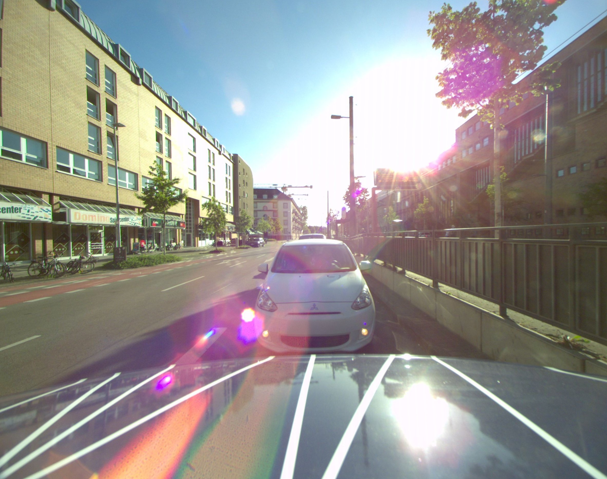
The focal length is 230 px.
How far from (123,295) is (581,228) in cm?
3713

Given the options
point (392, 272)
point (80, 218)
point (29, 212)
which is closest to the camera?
point (392, 272)

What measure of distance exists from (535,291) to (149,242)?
103 feet

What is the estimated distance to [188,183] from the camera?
33.0 meters

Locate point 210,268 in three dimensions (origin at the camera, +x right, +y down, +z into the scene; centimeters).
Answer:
(-532, 167, 1390)

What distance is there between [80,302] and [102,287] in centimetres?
243

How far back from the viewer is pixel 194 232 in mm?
36323

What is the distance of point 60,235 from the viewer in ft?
58.4

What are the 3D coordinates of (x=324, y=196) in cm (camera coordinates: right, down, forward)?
(418, -808, 4382)

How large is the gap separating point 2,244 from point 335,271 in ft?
68.2

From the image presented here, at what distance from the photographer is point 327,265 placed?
457cm

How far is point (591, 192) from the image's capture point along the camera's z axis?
1829cm

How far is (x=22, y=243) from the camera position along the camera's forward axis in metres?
15.6

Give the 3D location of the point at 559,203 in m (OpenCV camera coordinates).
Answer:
(28.34, -3.98, 24.51)

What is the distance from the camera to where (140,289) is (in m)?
8.71

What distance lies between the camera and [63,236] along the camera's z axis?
58.9ft

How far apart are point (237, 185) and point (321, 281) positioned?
2062 inches

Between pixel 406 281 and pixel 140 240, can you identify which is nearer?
pixel 406 281

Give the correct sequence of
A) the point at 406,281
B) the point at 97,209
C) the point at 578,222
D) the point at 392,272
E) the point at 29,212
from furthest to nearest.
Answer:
the point at 578,222 > the point at 97,209 > the point at 29,212 > the point at 392,272 > the point at 406,281

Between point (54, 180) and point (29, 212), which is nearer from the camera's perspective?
point (29, 212)

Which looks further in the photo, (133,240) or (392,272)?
(133,240)

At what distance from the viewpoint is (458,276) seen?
319cm

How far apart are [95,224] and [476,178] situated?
51645 mm
